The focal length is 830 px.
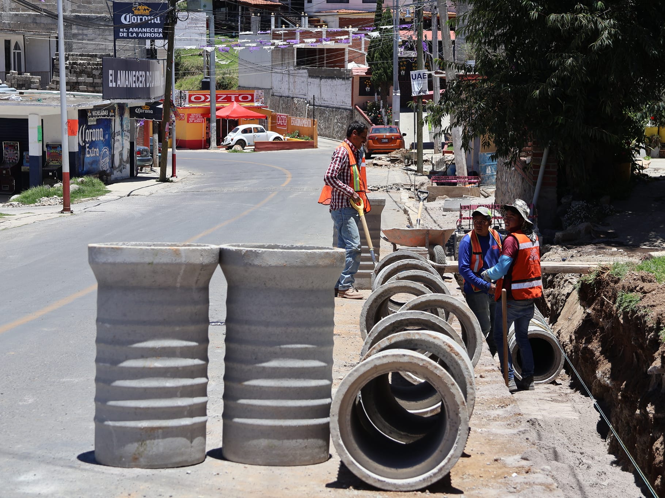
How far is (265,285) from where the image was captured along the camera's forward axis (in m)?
4.78

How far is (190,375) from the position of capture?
4706 mm

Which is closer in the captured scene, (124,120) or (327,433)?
(327,433)

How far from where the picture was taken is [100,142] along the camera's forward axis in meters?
31.8

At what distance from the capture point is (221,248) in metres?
4.88

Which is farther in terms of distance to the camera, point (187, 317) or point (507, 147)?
point (507, 147)

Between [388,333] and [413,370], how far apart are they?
181cm

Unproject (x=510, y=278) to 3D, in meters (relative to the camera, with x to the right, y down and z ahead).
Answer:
(1.65, 0.27, 7.74)

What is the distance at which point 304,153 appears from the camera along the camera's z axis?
1996 inches

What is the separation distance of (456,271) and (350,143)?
8.89 ft

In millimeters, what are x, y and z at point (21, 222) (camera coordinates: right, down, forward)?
(-7502, -651, 20064)

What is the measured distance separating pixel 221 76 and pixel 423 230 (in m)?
70.5

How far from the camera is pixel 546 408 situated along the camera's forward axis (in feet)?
28.6

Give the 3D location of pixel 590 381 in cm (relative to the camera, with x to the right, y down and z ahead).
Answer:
(291, 150, 946)

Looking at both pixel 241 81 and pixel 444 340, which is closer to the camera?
pixel 444 340

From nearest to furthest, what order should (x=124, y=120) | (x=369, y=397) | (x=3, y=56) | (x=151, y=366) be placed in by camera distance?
(x=151, y=366), (x=369, y=397), (x=124, y=120), (x=3, y=56)

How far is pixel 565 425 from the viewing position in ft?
27.6

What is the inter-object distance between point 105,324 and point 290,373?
1.08m

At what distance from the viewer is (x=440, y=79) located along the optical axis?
48.5 metres

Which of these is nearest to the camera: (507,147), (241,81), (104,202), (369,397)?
(369,397)

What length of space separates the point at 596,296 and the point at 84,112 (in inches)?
960

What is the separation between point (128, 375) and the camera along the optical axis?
4595 millimetres

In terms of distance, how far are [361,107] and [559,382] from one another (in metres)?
53.6
